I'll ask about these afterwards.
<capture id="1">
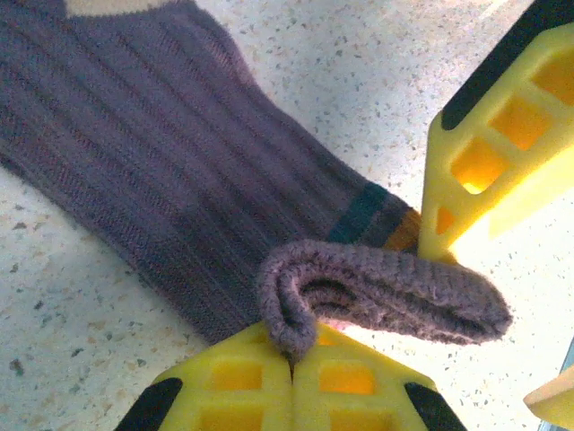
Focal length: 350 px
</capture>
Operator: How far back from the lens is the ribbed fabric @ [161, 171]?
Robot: approx. 11.3 cm
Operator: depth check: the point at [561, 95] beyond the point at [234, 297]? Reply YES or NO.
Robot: NO
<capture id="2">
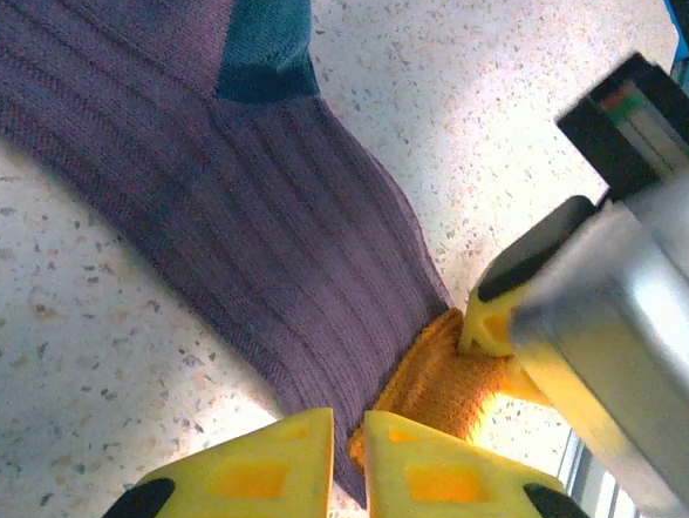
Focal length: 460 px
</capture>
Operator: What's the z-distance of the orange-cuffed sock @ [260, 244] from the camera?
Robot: approx. 14.1 cm
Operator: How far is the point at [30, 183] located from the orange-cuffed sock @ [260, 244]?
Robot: approx. 6.1 cm
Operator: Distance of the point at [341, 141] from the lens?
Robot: approx. 16.6 cm
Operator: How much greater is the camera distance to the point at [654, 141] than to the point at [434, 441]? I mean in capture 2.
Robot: approx. 3.0 cm
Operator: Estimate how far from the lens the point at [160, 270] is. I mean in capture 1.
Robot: approx. 10.6 cm
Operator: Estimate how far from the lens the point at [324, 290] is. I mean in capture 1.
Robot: approx. 8.1 cm
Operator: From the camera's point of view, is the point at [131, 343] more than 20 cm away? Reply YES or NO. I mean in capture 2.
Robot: NO
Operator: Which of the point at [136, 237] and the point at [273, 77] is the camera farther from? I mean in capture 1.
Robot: the point at [273, 77]
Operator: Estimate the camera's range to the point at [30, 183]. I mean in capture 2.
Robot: approx. 10.8 cm
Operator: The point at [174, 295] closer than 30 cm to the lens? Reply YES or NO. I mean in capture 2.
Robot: YES
